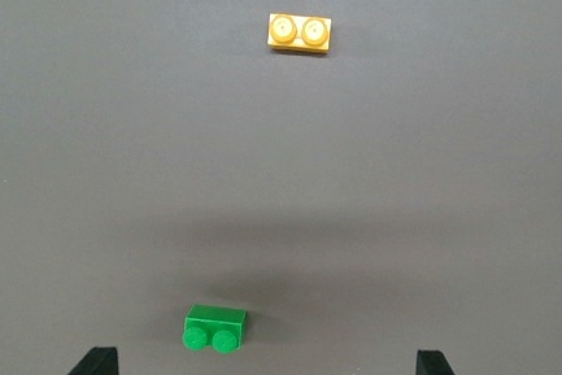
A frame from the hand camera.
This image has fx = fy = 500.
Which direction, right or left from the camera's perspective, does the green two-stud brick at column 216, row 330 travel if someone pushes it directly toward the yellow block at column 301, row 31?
Right.
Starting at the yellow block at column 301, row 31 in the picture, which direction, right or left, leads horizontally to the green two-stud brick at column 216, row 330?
Left.
